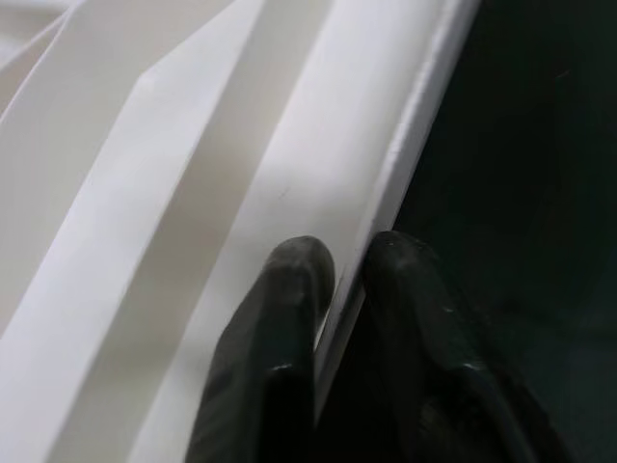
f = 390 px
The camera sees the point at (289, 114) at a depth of 158 mm.
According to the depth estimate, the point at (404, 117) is 88 mm from the camera.
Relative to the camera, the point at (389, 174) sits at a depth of 88 mm.
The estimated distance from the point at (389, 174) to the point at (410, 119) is 13 mm.
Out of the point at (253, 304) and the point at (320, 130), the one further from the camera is the point at (320, 130).
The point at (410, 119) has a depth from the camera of 87 mm.
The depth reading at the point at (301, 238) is 91 mm.
